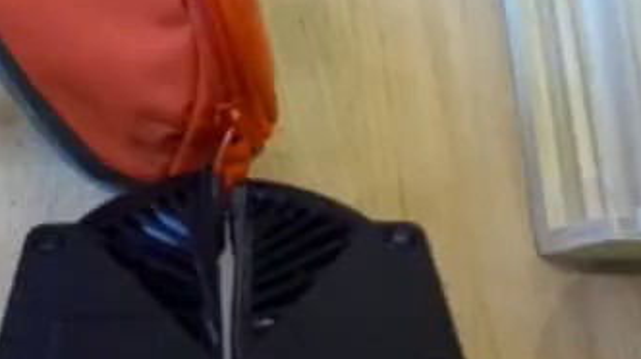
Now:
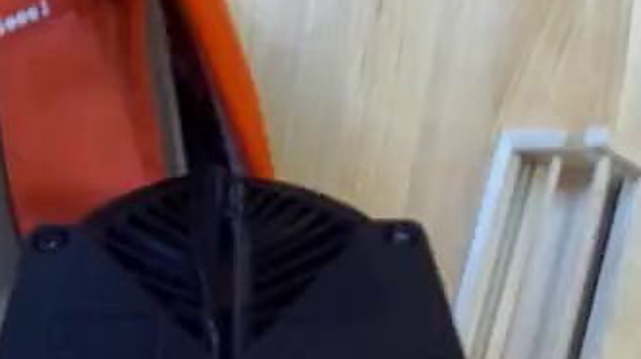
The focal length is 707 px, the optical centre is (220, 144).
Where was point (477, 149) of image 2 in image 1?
out of view
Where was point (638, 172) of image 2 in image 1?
out of view
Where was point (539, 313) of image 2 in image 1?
[606, 19]
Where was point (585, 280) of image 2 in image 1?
out of view
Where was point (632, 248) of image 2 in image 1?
out of view
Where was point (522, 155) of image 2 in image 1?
out of view
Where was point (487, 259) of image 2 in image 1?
out of view
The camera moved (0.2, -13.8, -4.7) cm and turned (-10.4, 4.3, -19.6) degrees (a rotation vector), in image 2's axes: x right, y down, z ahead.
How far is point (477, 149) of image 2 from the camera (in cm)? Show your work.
Same point in image 1: out of view, so can't triangulate
Depth by eye ≈ 37.8 cm
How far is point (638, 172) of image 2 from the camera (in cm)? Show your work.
Same point in image 1: out of view, so can't triangulate
Depth by eye ≈ 34.1 cm
